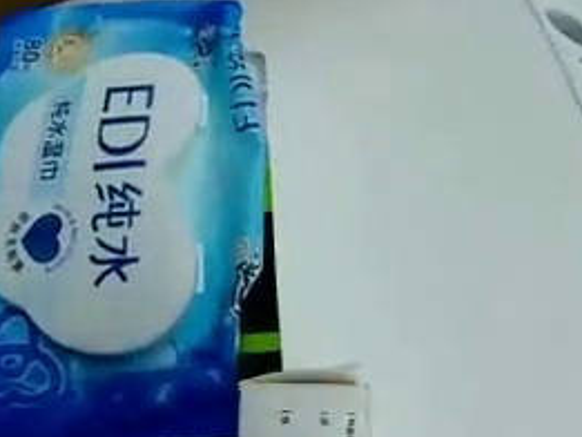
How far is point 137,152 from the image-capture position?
0.490ft

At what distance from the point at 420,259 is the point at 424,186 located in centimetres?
3.5

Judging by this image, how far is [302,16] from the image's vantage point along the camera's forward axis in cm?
23.5

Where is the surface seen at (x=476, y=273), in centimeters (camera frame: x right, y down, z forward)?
(7.8, 2.0, 18.9)

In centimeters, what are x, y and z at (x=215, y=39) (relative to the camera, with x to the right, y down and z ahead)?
(-2.8, -7.1, 17.3)

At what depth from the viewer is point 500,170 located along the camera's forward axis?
21.5cm

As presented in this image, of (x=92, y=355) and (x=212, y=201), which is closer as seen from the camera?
(x=92, y=355)

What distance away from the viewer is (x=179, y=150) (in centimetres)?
15.2

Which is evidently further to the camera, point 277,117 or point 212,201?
point 277,117

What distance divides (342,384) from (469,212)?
136 mm

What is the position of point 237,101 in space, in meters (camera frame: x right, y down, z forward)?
(-0.018, -0.041, 0.158)

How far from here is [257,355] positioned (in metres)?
0.156

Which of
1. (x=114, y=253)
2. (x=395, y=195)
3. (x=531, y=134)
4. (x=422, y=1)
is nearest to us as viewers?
(x=114, y=253)

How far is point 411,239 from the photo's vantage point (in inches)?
7.46

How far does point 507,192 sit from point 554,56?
0.135 metres

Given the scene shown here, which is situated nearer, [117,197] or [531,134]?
[117,197]

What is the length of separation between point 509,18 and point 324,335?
0.250 meters

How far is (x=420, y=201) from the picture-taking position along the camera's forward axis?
19.8cm

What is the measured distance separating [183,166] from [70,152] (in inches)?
1.57

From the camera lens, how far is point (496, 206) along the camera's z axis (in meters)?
0.205

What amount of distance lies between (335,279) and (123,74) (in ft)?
0.366

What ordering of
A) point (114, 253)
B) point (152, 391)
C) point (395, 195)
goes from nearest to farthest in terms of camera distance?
1. point (152, 391)
2. point (114, 253)
3. point (395, 195)

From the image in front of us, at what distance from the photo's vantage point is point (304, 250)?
0.180 meters
